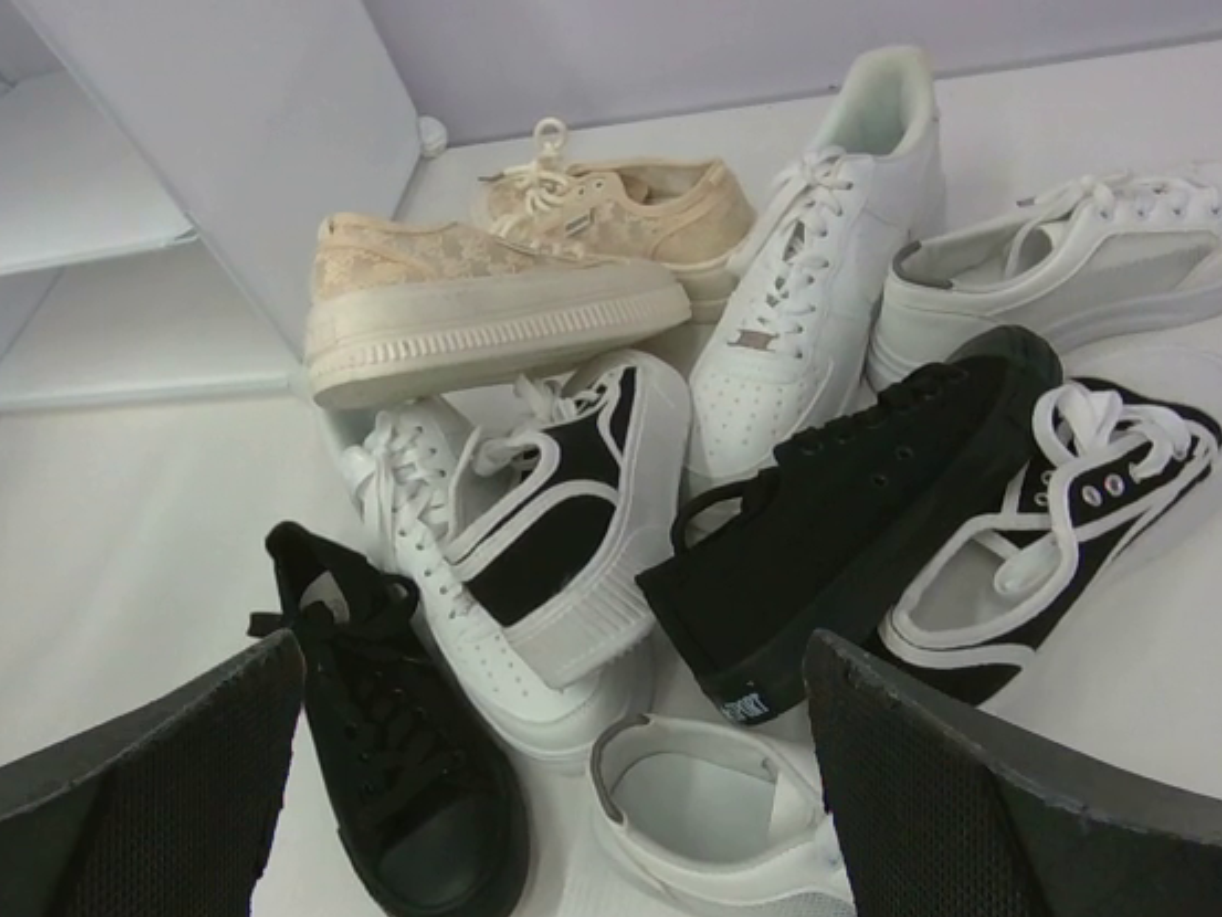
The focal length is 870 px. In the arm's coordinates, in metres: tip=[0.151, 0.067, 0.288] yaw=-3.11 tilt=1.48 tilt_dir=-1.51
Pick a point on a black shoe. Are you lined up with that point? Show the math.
Black shoe: pixel (398, 763)
Spot straight below the gripper: (748, 903)
Gap right in the image ≈ -0.160 m
Gap up in the image ≈ 0.079 m
Image right, in the arm's axes = (cos(yaw), sin(yaw)) = (cos(-3.11), sin(-3.11)) = (-1.000, -0.032)
Image up, in the arm's axes = (-sin(yaw), cos(yaw)) = (0.032, -1.000)
Move = gap right × image right + gap up × image up = -0.160 × (-1.000, -0.032) + 0.079 × (0.032, -1.000) = (0.163, -0.074) m
Goal = tip + move = (0.151, 0.067) + (0.163, -0.074) = (0.314, -0.007) m
Length of the move = √(0.163² + (-0.074)²) = 0.179 m
Lined up (within 0.02 m)? 0.179 ≥ 0.02, so no
